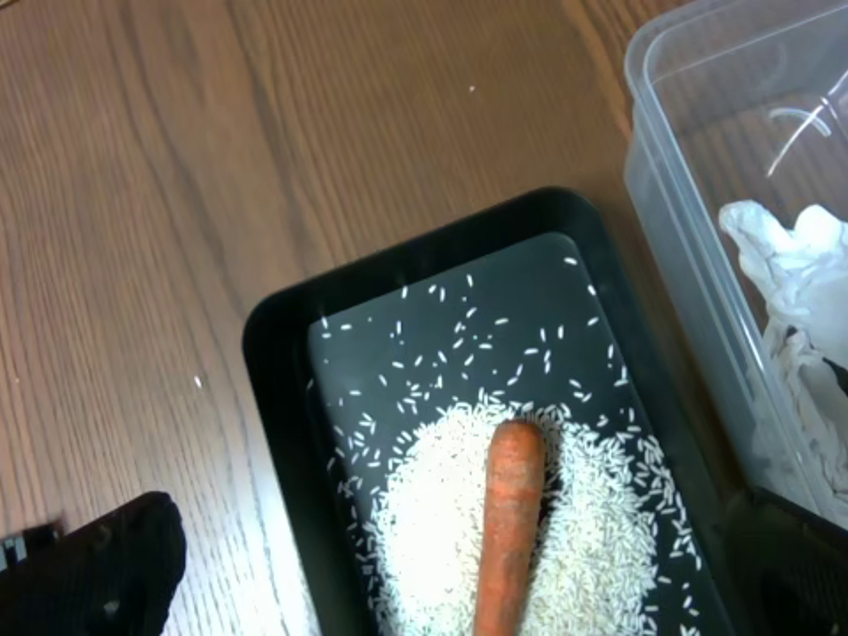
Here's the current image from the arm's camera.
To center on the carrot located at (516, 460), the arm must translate right.
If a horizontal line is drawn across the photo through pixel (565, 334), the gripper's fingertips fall below it.
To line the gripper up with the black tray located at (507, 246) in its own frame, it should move 33 millimeters to the right and 29 millimeters down.
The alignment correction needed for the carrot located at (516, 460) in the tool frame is 32 millimeters to the right and 104 millimeters down.
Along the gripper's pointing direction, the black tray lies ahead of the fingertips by 225 millimeters.
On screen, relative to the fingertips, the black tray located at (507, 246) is higher.
